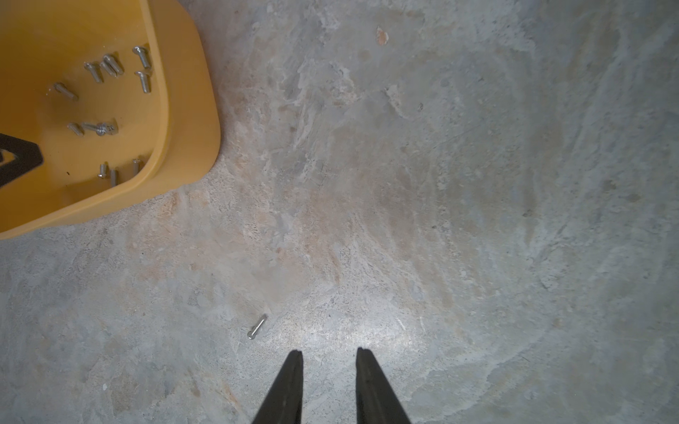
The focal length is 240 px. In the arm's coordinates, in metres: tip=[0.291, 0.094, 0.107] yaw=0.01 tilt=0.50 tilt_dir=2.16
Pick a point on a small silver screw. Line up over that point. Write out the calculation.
Small silver screw: pixel (253, 331)
Going straight down, the gripper lands at: (366, 285)
Gap right in the image ≈ -0.101 m
Gap up in the image ≈ -0.047 m
Image right, in the arm's axes = (cos(yaw), sin(yaw)) = (cos(0.01), sin(0.01)) = (1.000, 0.010)
Image up, in the arm's axes = (-sin(yaw), cos(yaw)) = (-0.010, 1.000)
Move = gap right × image right + gap up × image up = -0.101 × (1.000, 0.010) + (-0.047) × (-0.010, 1.000) = (-0.101, -0.048) m
Goal = tip + move = (0.291, 0.094) + (-0.101, -0.048) = (0.190, 0.046) m
Length of the move = √((-0.101)² + (-0.048)²) = 0.112 m
Already lined up (within 0.02 m)? 0.112 ≥ 0.02, so no
